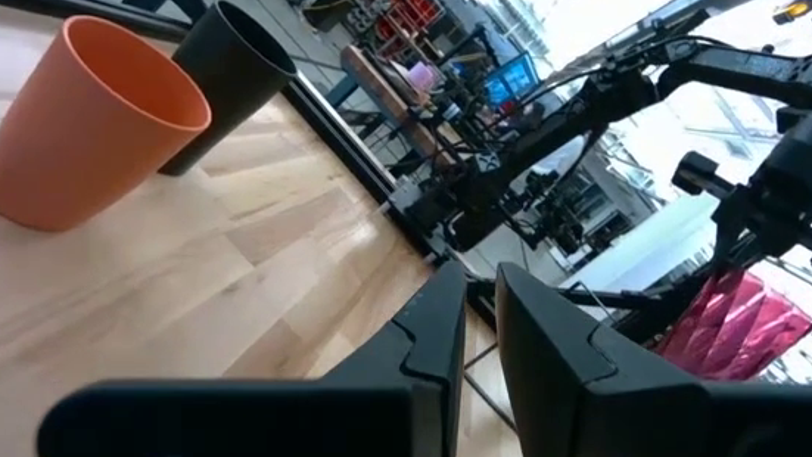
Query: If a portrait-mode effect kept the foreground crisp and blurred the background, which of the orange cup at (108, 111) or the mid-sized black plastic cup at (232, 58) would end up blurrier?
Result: the mid-sized black plastic cup
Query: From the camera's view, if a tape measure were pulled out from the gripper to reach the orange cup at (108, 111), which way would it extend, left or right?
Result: left
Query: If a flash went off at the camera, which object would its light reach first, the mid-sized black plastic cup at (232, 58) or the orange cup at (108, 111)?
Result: the orange cup
